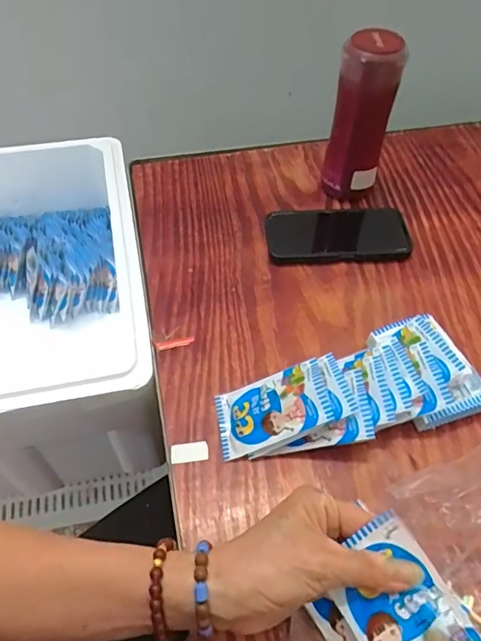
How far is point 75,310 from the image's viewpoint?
2.512 ft

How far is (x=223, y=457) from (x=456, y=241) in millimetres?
391

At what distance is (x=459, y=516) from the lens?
0.37 metres

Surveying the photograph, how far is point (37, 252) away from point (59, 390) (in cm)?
32.3

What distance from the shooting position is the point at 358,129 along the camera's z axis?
0.57 metres

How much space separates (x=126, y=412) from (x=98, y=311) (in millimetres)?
300

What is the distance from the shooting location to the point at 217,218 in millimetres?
632

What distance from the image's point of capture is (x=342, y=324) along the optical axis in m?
0.53

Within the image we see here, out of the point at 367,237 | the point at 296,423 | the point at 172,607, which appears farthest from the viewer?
the point at 367,237

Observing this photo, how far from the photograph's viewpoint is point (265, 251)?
0.59 metres

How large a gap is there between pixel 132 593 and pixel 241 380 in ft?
0.75

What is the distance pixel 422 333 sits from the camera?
18.11 inches

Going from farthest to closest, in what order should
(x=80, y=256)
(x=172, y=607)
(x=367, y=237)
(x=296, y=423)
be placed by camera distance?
(x=80, y=256), (x=367, y=237), (x=296, y=423), (x=172, y=607)

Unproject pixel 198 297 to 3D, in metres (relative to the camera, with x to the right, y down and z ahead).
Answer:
(-0.046, -0.026, 0.555)

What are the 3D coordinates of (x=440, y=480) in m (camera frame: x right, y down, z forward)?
(0.157, 0.126, 0.392)

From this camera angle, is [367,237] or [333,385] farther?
[367,237]

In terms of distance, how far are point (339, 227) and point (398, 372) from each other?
0.886 feet

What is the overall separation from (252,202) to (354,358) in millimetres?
278

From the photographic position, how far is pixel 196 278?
0.57 m

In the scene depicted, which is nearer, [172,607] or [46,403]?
[172,607]

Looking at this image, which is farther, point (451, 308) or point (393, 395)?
point (451, 308)

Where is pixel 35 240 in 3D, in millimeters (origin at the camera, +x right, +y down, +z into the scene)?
(-309, -120, 749)

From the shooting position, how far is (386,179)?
0.68 meters
